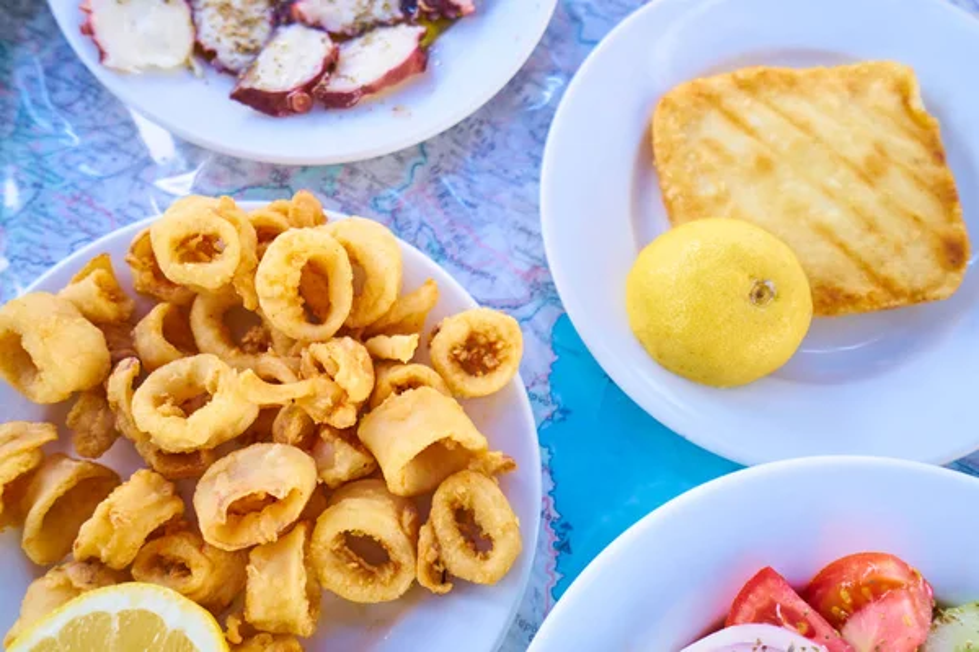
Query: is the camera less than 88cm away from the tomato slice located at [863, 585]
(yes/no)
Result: Yes.
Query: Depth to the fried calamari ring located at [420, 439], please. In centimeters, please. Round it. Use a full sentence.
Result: In camera coordinates, the fried calamari ring located at [420, 439] has a depth of 48cm.
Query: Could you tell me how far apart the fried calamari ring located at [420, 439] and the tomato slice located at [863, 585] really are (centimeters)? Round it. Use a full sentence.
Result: The real-world distance between the fried calamari ring located at [420, 439] and the tomato slice located at [863, 585] is approximately 16cm.
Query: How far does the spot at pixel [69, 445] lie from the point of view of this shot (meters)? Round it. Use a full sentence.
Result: The spot at pixel [69, 445] appears at a camera distance of 0.52m.
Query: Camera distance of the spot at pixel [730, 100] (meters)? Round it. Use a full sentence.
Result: Along the camera's viewing axis, the spot at pixel [730, 100] is 0.59m out.
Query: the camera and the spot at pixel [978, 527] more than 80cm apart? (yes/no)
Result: No.
